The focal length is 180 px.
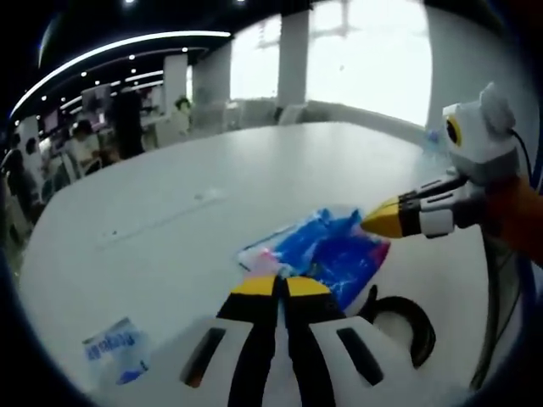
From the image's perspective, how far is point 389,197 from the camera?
0.39m

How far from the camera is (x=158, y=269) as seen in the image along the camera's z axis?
19.7cm

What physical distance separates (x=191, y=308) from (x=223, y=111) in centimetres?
230.1

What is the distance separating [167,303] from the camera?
0.16 meters

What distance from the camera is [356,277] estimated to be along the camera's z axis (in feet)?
0.40

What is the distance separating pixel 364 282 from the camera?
0.12m

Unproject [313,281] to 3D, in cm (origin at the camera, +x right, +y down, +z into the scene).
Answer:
(2.1, 5.0, 9.9)

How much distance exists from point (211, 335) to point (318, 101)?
8.956ft

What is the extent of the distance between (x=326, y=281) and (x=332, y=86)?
258.9 cm

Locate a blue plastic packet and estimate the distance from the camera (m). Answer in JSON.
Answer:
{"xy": [327, 252], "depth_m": 0.147}

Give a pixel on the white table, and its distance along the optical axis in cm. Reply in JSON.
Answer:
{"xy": [195, 182], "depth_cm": 41.5}

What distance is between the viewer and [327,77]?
2026 mm

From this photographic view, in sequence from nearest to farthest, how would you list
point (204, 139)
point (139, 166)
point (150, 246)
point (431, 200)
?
1. point (431, 200)
2. point (150, 246)
3. point (139, 166)
4. point (204, 139)

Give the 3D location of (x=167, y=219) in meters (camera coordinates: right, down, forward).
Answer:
(-0.209, 0.038, 0.292)

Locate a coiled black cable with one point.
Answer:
(399,318)

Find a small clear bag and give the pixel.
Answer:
(113,356)

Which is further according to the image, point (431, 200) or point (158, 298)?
point (158, 298)

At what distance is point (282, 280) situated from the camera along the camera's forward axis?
109 millimetres

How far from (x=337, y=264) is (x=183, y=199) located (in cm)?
33.4

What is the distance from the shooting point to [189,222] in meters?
0.29

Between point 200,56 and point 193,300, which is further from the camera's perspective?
point 200,56
